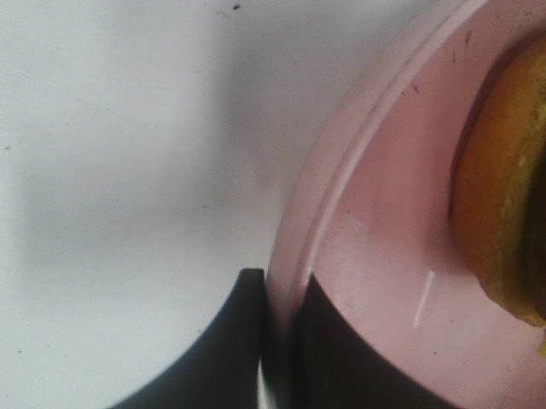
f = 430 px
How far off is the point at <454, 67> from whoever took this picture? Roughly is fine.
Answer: 115 millimetres.
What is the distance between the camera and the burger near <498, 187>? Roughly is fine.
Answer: 119 millimetres.
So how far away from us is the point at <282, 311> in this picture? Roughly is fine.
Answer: 96 millimetres.
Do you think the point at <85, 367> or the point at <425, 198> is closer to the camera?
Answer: The point at <425, 198>.
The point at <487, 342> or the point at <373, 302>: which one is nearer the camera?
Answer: The point at <373, 302>.
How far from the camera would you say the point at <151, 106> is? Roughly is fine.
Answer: 132 millimetres.
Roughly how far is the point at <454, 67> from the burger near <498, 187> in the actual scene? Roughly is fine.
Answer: 35 millimetres.
